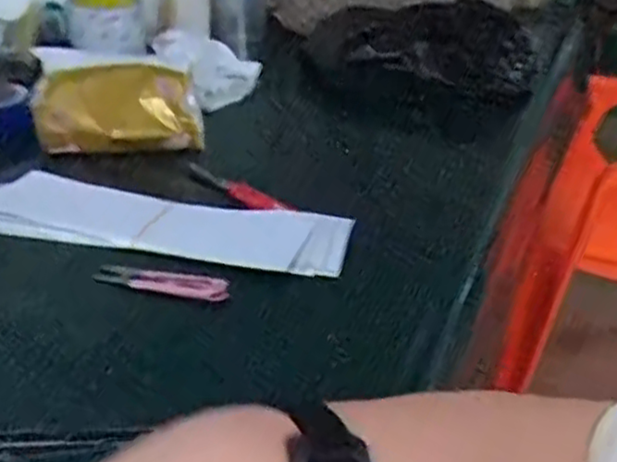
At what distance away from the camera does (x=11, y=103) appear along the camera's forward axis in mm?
785

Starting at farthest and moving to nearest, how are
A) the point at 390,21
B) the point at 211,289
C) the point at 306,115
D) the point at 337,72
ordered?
1. the point at 306,115
2. the point at 337,72
3. the point at 390,21
4. the point at 211,289

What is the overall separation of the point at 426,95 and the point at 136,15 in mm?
377

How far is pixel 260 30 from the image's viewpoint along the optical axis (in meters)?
1.113

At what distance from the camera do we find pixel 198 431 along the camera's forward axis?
0.939 feet

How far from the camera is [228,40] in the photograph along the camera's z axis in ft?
3.370

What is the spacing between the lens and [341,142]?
1143mm

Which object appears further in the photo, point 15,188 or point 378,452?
point 15,188

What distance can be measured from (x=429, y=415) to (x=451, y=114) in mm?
718

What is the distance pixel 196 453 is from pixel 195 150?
0.475m

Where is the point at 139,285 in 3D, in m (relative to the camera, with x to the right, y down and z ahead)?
(-0.121, 0.039, 0.521)

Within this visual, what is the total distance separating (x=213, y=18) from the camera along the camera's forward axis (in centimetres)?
101.4

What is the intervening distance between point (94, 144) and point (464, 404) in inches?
18.73

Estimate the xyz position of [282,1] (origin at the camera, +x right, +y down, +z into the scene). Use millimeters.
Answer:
(-39, -351, 1094)

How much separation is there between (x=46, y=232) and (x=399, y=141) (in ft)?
2.119

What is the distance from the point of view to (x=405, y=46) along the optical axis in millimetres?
873

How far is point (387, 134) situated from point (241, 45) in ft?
0.804

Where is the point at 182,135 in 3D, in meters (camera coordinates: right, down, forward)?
(-0.121, -0.093, 0.699)

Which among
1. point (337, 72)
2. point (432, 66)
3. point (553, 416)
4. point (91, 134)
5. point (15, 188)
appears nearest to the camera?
point (553, 416)

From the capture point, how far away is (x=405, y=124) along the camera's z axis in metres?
1.030

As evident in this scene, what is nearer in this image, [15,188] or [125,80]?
[15,188]

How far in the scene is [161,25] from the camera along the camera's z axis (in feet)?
3.285

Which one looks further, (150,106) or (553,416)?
(150,106)
